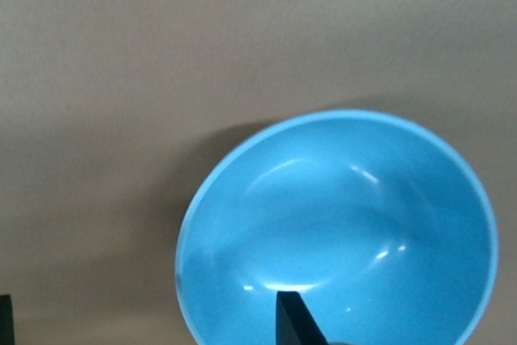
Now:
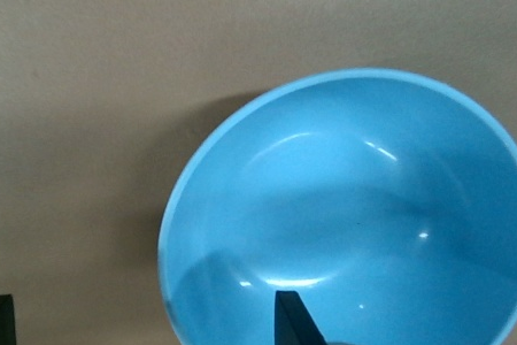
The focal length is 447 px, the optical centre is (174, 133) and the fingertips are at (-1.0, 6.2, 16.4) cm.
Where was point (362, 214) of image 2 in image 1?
[349, 228]
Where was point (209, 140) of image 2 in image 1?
[219, 166]
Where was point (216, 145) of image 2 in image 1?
[225, 170]
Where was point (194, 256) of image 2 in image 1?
[204, 264]
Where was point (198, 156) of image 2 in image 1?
[210, 179]
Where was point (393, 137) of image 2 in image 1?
[374, 163]
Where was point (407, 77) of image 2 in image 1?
[385, 119]
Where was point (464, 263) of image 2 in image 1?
[435, 272]
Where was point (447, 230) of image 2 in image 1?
[420, 244]
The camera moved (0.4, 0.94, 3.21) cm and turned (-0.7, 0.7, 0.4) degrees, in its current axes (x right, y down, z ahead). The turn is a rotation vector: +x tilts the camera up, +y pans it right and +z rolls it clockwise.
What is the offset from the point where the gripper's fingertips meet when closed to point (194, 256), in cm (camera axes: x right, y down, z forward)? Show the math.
Match in image 1: (204, 264)
Lens distortion: small
With the camera's turn undone = (204, 264) rotated by (0.7, -0.7, -0.4) degrees = (199, 258)
Shift in x = 199 − 194 = 5 px, too small to triangulate
Estimated depth ≈ 18.7 cm
Right of the camera = (x − centre x) × depth / focal length = (194 − 174) × 18.7 / 447 = 0.8 cm
Down from the camera = (y − centre y) × depth / focal length = (256 − 133) × 18.7 / 447 = 5.1 cm
From the fingertips = (right, down, depth) − fingertips = (0.8, 5.1, 18.7) − (-1.0, 6.2, 16.4) = (1.8, -1.1, 2.3) cm
Would the fingertips close on that exact spot? no
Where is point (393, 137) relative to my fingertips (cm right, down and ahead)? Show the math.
Match in image 1: (374, 163)
Lens distortion: small
With the camera's turn undone = (374, 163) rotated by (0.7, -0.7, -0.4) degrees = (368, 156)
Shift in x = 368 − 393 = -25 px
Pixels from centre = 368 − 174 = 194 px
Depth = (focal length × move right − pixels from centre × move ahead) / shift = (447 × 0.4 − 194 × 3.21) / (-25) = (178.8 − 622.74) / (-25) = -443.94 / (-25) = 17.8 cm
Right of the camera = (x − centre x) × depth / focal length = (393 − 174) × 17.8 / 447 = 8.7 cm
Down from the camera = (y − centre y) × depth / focal length = (137 − 133) × 17.8 / 447 = 0.2 cm
From the fingertips = (right, down, depth) − fingertips = (8.7, 0.2, 17.8) − (-1.0, 6.2, 16.4) = (9.7, -6.0, 1.4) cm
Would the fingertips close on that exact spot? no
